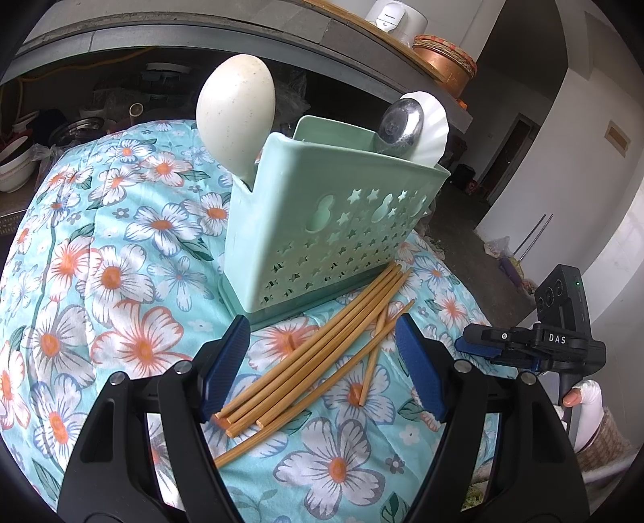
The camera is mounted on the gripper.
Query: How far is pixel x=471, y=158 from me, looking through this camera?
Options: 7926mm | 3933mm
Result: 3933mm
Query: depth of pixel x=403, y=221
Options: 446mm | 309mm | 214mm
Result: 214mm
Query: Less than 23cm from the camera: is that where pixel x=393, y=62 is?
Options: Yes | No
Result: No
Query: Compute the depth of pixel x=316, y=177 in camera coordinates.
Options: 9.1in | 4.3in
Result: 4.3in
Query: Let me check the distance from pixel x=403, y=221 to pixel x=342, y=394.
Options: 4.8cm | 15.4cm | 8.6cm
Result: 15.4cm
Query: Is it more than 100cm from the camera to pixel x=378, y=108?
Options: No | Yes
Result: No
